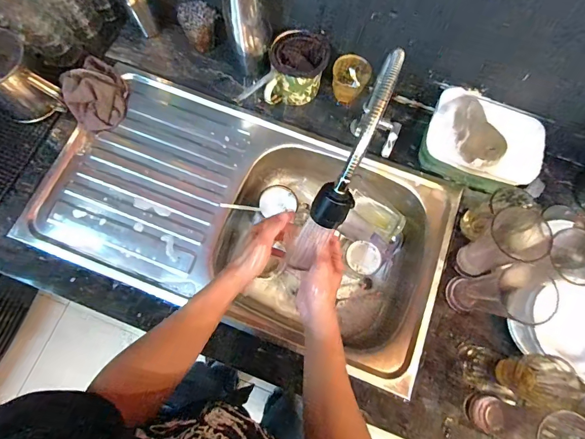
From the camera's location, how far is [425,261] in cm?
67.3

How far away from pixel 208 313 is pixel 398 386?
347mm

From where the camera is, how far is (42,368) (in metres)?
1.342

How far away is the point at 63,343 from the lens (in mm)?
1394

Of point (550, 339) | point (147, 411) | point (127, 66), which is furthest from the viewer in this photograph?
point (127, 66)

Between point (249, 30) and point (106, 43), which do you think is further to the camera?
point (106, 43)

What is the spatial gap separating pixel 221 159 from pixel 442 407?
58.7 cm

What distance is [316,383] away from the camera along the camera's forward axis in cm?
47.8

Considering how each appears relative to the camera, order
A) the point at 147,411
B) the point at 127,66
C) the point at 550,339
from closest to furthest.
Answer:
the point at 147,411
the point at 550,339
the point at 127,66

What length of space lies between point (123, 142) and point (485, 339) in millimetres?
771

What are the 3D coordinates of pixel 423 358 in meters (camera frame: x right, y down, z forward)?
(0.222, 0.236, 0.623)

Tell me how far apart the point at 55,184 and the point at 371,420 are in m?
0.695

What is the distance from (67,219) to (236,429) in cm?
48.6

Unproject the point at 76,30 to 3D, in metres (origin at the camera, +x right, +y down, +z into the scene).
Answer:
(-0.418, -0.367, 0.689)

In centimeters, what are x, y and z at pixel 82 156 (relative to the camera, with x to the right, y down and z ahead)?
(-40.5, -12.2, 68.9)

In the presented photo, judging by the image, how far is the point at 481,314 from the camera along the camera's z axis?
2.129 feet

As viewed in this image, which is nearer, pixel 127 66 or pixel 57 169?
pixel 57 169

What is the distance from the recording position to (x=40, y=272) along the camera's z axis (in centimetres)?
63.1

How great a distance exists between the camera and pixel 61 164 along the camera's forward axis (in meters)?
0.682

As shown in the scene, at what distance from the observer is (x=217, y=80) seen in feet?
2.524

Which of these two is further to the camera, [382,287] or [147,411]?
[382,287]

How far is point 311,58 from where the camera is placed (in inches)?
27.94

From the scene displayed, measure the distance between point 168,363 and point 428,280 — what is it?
0.455m
